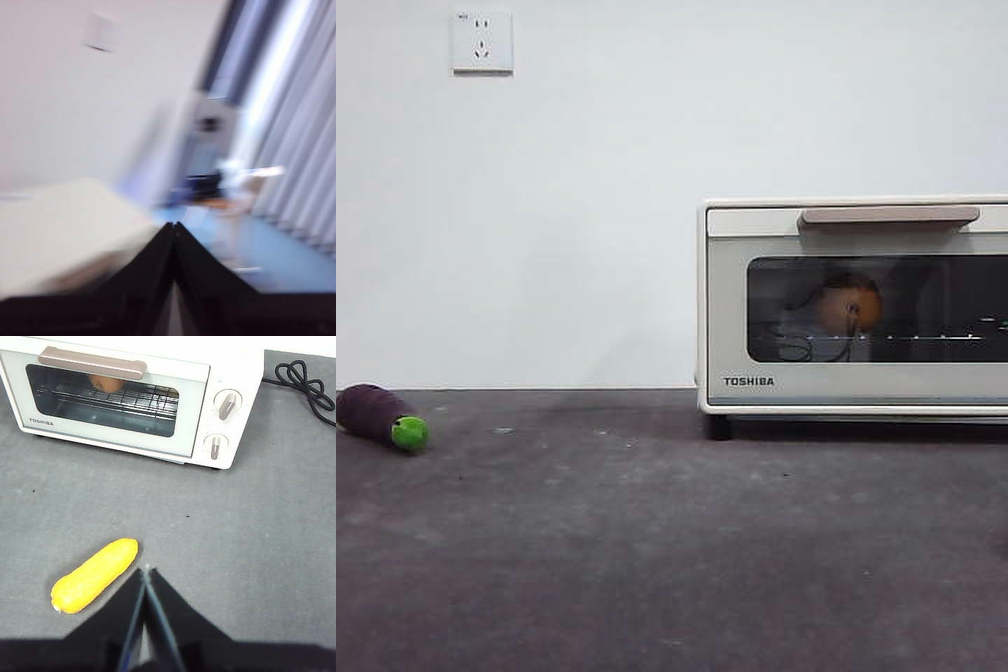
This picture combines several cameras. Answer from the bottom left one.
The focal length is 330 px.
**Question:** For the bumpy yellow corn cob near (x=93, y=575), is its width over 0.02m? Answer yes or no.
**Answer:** Yes.

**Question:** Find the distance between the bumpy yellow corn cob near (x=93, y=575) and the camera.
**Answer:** Approx. 41.0cm.

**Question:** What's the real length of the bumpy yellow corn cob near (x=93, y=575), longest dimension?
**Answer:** Approx. 13.2cm.

